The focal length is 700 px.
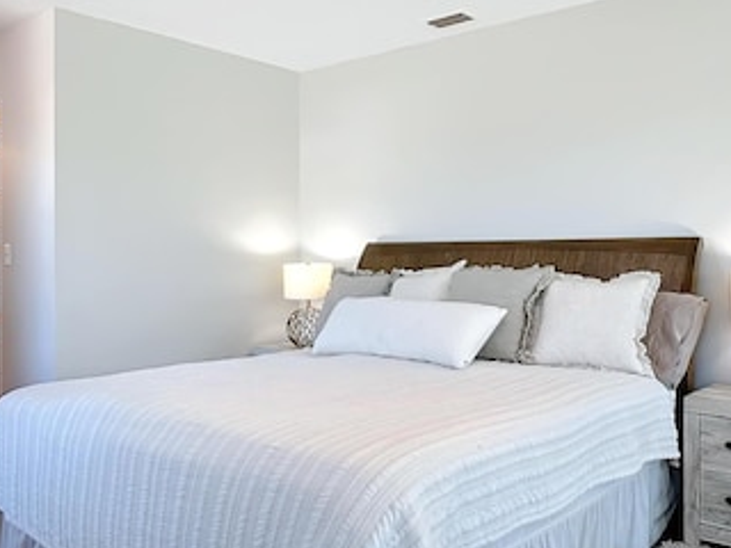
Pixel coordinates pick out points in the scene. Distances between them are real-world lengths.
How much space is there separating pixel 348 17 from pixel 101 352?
2.32 metres

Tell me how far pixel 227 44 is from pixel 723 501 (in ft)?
12.5

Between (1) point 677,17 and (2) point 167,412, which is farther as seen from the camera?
(1) point 677,17

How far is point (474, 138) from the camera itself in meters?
4.16

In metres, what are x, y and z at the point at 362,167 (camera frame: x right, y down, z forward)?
(0.00, -0.72, 4.81)

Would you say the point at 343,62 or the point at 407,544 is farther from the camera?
the point at 343,62

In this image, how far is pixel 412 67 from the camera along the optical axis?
4.51 metres

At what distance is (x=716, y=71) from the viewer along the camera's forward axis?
3.12 metres

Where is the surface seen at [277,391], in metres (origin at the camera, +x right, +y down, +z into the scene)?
(-0.29, 0.40, 2.47)

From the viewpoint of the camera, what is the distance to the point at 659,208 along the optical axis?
3322 mm

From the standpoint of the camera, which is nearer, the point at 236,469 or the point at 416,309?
the point at 236,469

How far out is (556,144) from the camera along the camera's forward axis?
3741 millimetres

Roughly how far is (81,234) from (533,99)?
258 cm

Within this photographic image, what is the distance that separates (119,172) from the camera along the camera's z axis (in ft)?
13.9

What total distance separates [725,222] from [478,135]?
155cm

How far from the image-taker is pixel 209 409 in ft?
7.12

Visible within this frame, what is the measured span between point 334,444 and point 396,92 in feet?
10.8

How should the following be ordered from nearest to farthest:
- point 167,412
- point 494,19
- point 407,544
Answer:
point 407,544
point 167,412
point 494,19

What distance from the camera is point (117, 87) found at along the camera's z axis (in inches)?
166

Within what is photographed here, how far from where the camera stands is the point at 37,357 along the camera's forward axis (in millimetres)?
4124

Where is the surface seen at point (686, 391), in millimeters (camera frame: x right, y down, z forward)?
(1447, 529, 3002)

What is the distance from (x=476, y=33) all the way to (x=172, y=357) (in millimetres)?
2682

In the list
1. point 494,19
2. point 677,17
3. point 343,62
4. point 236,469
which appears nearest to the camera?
point 236,469
